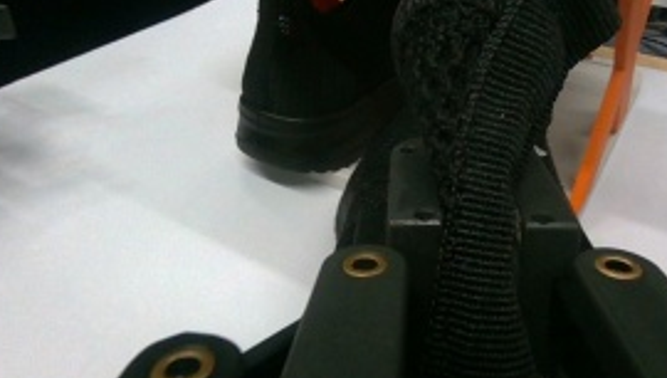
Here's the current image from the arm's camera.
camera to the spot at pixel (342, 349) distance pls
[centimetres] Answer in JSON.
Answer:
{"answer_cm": 6.0}
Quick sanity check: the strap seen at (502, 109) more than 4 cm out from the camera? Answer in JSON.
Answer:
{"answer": true}
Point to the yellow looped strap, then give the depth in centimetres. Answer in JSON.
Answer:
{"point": null, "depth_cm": null}
